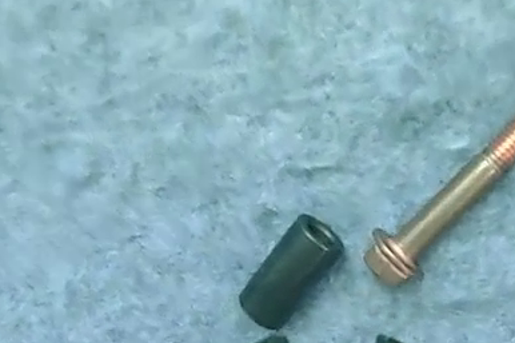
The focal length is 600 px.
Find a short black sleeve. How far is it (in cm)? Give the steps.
Position in the image: (292, 271)
Edge pixels: (252, 320), (327, 226)
Span in pixels = √((327 - 252)² + (320 - 226)²) = 120 px
Physical span ≈ 3.8 cm
Depth = focal length · physical span / span in pixels = 600 · 3.8 / 120 = 19.0 cm
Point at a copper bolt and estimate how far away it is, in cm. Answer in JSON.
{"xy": [470, 184], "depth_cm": 16.9}
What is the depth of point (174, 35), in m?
0.19
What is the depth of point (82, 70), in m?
0.20
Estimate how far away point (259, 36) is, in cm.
18.0
